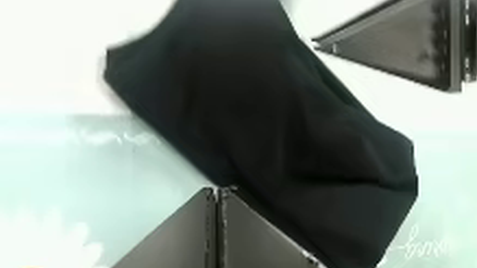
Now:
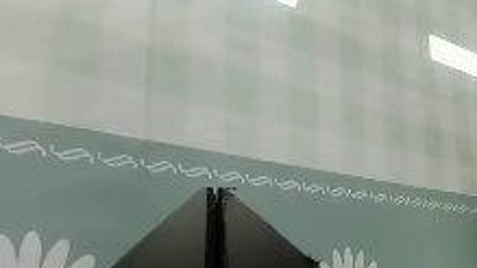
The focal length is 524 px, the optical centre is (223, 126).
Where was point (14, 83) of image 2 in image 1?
out of view
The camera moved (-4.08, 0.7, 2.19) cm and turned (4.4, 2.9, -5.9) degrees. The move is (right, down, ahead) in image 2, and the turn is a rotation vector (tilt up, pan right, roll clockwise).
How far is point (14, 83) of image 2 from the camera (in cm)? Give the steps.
Same point in image 1: out of view, so can't triangulate
Depth ≈ 34.2 cm
